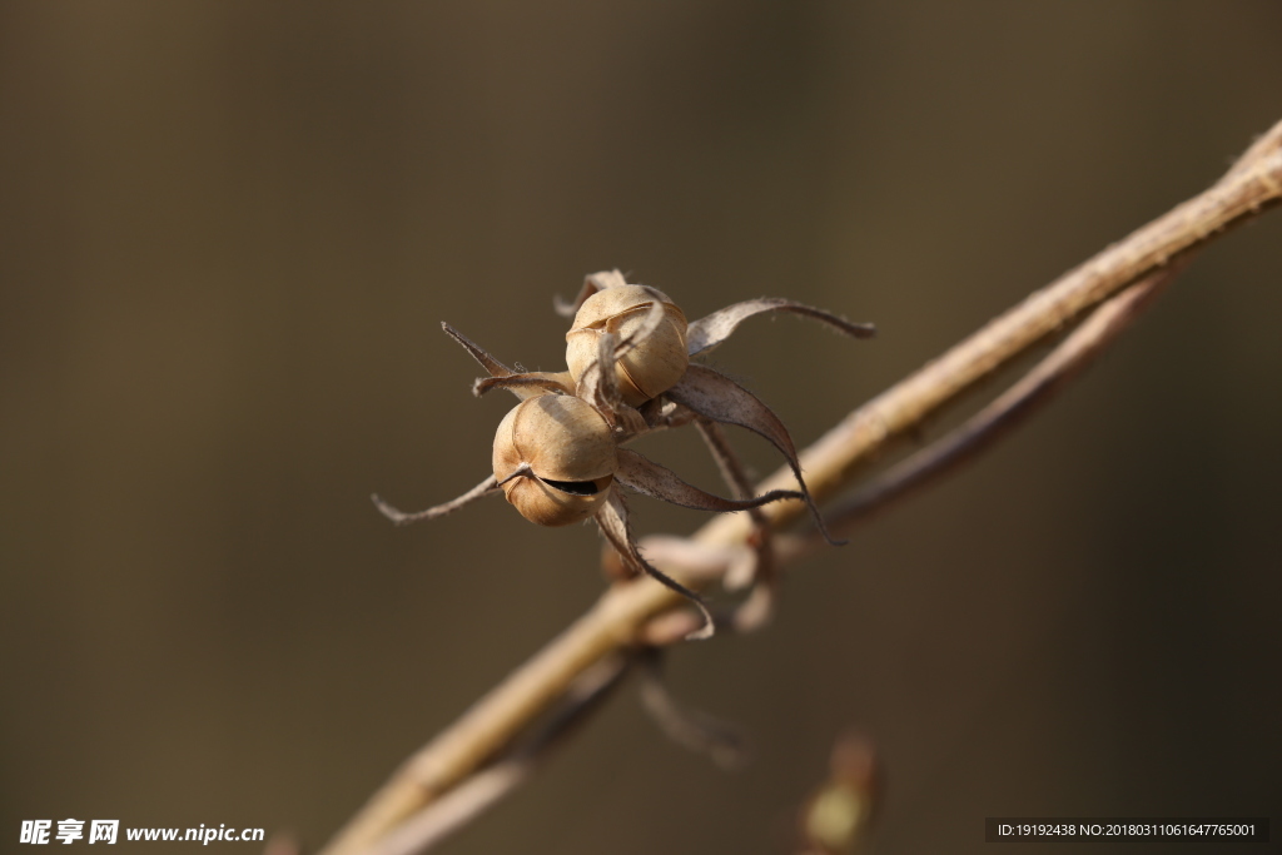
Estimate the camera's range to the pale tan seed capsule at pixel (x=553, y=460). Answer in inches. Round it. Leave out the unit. 3
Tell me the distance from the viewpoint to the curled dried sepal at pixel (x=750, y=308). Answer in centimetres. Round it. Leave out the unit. 9
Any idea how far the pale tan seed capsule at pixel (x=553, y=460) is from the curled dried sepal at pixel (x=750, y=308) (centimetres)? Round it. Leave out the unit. 2
